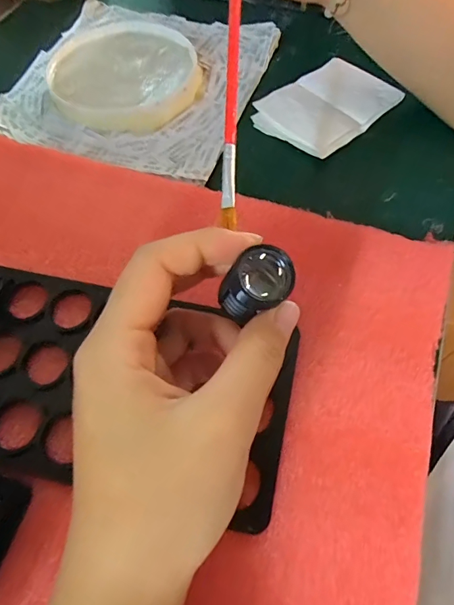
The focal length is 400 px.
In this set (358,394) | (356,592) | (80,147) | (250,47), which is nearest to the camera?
(356,592)

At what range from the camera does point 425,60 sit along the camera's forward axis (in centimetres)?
26.0

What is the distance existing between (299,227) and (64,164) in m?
0.168

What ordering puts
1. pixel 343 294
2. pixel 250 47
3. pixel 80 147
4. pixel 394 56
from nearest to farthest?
pixel 343 294 < pixel 394 56 < pixel 80 147 < pixel 250 47

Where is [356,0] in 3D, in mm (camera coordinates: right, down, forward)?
(78, -180, 237)

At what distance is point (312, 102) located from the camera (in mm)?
304

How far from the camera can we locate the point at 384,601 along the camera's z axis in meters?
0.157

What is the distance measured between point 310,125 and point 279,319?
20.2cm

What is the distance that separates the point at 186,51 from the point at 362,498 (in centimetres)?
34.5

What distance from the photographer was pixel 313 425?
191 millimetres

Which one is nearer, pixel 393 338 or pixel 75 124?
pixel 393 338

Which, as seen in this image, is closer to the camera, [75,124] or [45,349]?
[45,349]

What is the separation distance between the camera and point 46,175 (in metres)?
0.272

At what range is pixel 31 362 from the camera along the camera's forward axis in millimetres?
210

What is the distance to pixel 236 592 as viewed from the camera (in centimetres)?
15.7

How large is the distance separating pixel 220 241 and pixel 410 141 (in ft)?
0.709

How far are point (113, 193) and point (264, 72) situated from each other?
177 millimetres

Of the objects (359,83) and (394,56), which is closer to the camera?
(394,56)

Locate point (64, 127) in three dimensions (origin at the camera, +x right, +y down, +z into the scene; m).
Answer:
(-0.126, -0.135, 0.306)

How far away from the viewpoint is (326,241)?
0.242m

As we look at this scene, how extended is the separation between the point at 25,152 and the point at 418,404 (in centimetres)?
29.7

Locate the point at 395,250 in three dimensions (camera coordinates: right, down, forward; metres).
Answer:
(0.099, -0.031, 0.233)

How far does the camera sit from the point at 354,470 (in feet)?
0.590
